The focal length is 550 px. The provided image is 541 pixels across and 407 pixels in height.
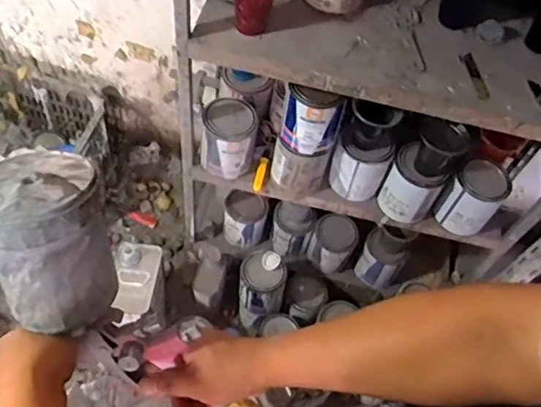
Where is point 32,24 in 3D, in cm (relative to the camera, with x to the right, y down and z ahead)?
(-62.4, -46.9, 143.6)

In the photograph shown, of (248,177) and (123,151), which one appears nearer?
(248,177)

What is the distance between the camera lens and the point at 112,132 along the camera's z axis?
176.9cm

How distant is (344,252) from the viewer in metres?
1.337

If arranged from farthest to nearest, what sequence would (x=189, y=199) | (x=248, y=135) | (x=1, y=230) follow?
(x=189, y=199) → (x=248, y=135) → (x=1, y=230)

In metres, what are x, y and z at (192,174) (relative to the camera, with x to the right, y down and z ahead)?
(-0.168, -0.062, 1.180)

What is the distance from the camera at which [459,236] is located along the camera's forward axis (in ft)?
3.806

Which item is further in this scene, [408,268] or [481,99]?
[408,268]

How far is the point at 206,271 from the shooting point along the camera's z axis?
4.507 feet

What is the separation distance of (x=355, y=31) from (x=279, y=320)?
719 mm

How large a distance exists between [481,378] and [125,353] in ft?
0.988

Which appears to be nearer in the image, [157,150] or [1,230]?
[1,230]

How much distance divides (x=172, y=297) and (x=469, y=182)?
876 millimetres

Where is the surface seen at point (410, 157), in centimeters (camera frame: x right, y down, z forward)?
(27.2, -9.0, 106.4)

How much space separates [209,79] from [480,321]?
39.40 inches

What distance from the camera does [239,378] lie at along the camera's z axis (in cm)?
49.7

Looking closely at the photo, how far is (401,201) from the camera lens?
3.600ft

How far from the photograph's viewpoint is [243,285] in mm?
1286

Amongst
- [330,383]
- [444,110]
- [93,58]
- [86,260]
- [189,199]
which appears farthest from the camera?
[93,58]

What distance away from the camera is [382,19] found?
3.131ft

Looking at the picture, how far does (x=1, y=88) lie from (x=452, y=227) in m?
1.301

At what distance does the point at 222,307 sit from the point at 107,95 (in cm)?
71.2

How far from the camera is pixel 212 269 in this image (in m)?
1.376
